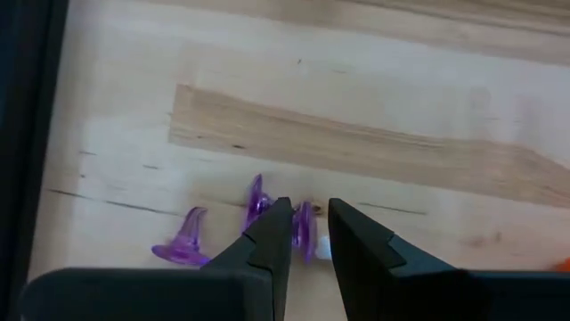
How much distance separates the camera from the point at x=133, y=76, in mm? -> 116 mm
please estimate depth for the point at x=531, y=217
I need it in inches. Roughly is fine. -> 5 in
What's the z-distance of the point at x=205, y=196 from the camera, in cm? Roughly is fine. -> 12 cm
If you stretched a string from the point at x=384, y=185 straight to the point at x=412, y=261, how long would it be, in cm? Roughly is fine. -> 6 cm
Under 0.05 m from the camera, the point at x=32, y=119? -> no
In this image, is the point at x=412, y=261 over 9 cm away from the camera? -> no
